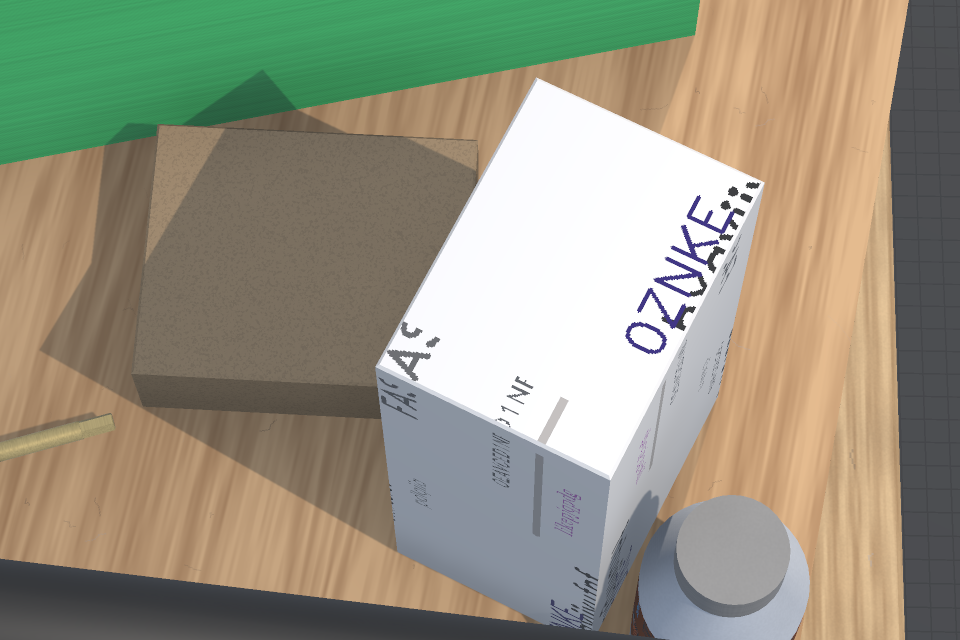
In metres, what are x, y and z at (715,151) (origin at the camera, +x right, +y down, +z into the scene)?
(0.074, -0.053, 0.907)

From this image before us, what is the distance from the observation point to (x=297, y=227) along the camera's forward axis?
86.4cm

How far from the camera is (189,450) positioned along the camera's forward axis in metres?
0.873

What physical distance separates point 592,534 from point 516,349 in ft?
0.211

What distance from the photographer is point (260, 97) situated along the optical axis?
2.950 feet

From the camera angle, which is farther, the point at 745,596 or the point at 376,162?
the point at 376,162

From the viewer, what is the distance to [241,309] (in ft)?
2.806

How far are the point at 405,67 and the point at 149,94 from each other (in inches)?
3.18

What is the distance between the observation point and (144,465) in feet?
2.860

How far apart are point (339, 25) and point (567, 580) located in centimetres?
18.6

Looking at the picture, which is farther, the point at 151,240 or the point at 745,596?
the point at 151,240

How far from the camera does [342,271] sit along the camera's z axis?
859 mm

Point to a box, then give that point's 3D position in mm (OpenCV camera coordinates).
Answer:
(563, 357), at (20, 9, 706)

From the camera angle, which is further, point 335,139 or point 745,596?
point 335,139

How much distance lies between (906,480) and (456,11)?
91.2 centimetres

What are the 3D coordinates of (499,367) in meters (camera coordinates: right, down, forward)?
(0.005, 0.012, 0.705)

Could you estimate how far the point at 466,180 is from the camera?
0.869m

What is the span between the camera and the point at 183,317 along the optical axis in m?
0.855
